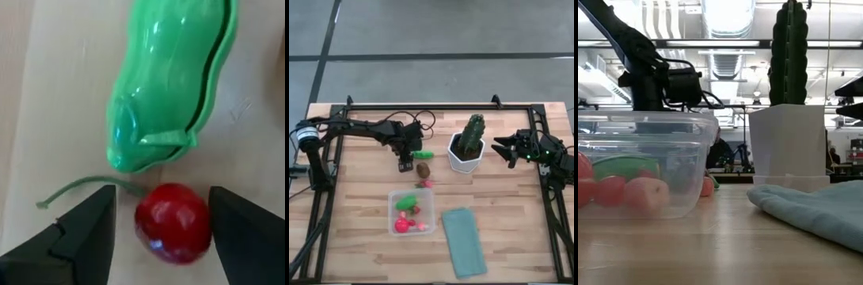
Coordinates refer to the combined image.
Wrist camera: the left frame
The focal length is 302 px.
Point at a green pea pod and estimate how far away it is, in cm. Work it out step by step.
Pixel: (175, 69)
Opposite edges: (123, 60), (216, 82)
Span in pixels = √((216 - 123)² + (82 - 60)²) = 96 px
Actual span ≈ 2.8 cm
Depth = focal length × actual span / span in pixels = 302 × 2.8 / 96 = 8.8 cm
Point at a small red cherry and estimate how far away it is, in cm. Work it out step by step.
Pixel: (173, 222)
Opposite edges: (146, 194), (205, 253)
Span in pixels = √((205 - 146)² + (253 - 194)²) = 83 px
Actual span ≈ 2.7 cm
Depth = focal length × actual span / span in pixels = 302 × 2.7 / 83 = 9.8 cm
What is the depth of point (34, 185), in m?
0.11
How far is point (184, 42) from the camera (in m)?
0.08
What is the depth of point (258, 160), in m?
0.11
